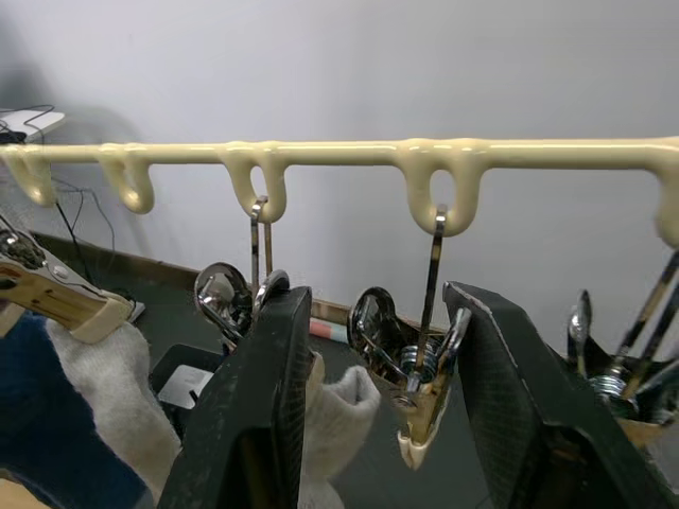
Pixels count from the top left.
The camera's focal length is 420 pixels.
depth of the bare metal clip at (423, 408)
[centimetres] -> It's roughly 10 centimetres from the lens.
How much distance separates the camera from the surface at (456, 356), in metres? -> Looks like 0.09 metres.
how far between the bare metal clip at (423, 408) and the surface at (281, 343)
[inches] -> Close to 2 inches.
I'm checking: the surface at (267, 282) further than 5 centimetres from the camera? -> yes
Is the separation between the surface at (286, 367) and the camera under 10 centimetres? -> yes
